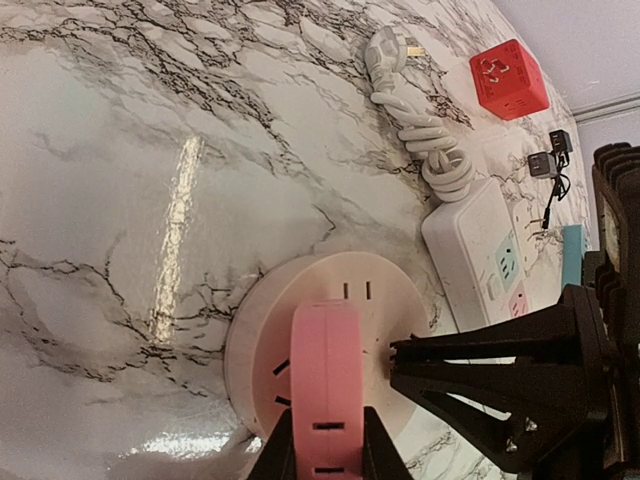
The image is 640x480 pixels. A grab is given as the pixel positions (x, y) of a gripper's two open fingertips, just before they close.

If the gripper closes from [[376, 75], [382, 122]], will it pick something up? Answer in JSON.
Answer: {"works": false, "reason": "finger_hits_object"}

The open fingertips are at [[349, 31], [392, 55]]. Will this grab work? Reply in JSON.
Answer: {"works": true}

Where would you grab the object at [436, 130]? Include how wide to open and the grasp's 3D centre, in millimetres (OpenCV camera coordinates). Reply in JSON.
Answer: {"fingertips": [[355, 119], [411, 97]], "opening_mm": 63, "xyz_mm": [38, -88, 197]}

